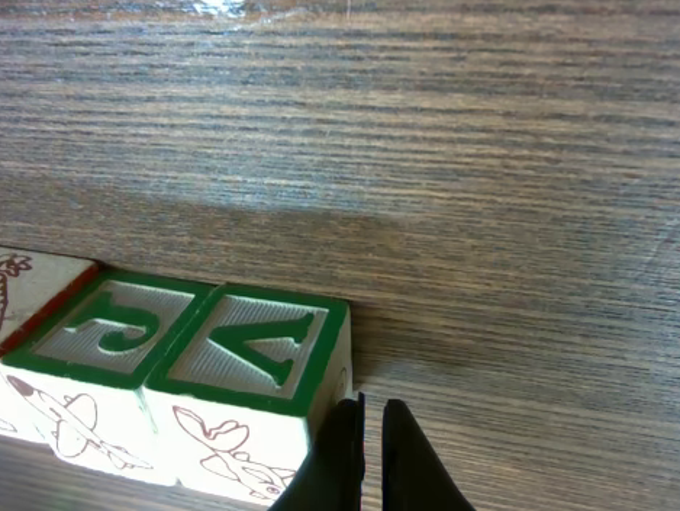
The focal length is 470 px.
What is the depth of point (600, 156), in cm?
7.0
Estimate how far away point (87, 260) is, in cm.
10.5
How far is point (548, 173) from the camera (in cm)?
7.3
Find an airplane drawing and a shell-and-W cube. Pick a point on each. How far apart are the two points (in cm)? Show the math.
Airplane drawing: pixel (73, 415), depth ≈ 8.7 cm
Shell-and-W cube: pixel (250, 379), depth ≈ 8.1 cm
Difference across the image ≈ 3.6 cm
Depth difference = 8.7 − 8.1 = 0.6 cm
Total distance = √(difference across the image² + depth difference²) = √(3.6² + 0.6²) = 3.6 cm
